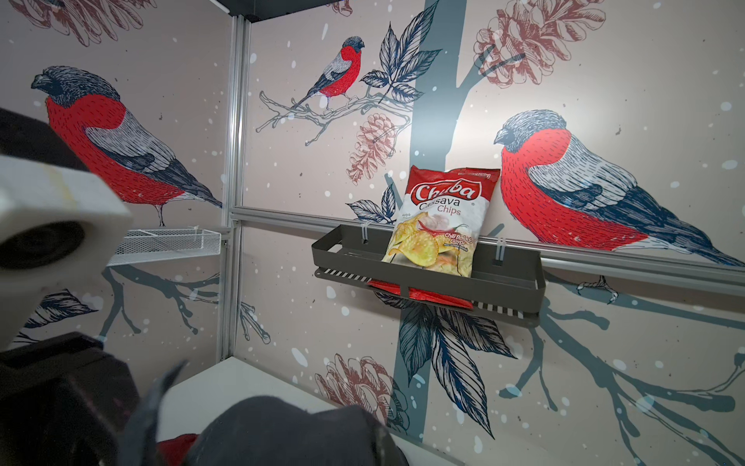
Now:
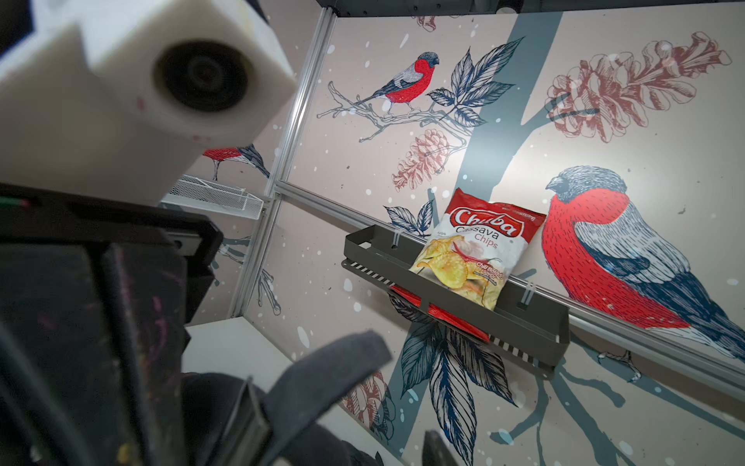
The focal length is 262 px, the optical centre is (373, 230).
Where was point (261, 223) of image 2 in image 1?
[227, 255]
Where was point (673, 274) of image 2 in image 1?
[624, 192]
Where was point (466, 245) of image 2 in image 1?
[431, 220]
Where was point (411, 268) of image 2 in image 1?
[383, 258]
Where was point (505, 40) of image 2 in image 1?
[421, 7]
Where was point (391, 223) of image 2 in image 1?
[357, 218]
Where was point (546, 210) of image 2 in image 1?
[499, 164]
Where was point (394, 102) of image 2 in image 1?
[330, 96]
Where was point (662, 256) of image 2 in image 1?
[611, 178]
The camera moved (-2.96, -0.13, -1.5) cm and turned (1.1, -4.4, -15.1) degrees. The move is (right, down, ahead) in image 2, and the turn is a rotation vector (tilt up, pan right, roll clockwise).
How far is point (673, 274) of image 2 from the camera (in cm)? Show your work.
Match in image 1: (624, 192)
Lens distortion: small
Without the rotation = (624, 192) rotated by (-1.1, 4.4, 15.1) degrees = (666, 269)
Disparity in x = 666 - 673 = -7 px, too small to triangulate
Estimated depth ≈ 42.7 cm
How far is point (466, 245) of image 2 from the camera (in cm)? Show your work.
Match in image 1: (431, 220)
Lens distortion: small
Without the rotation = (431, 220) rotated by (-1.1, 4.4, 15.1) degrees = (452, 243)
Disparity in x = 452 - 466 = -14 px
Pixels from centre = 452 - 373 = 79 px
Depth = (focal length × move right - pixels from centre × move ahead) / disparity = (262 × (-2.96) - 79 × (-1.5)) / (-14) = (-775.52 - (-118.5)) / (-14) = -657.02 / (-14) = 46.9 cm
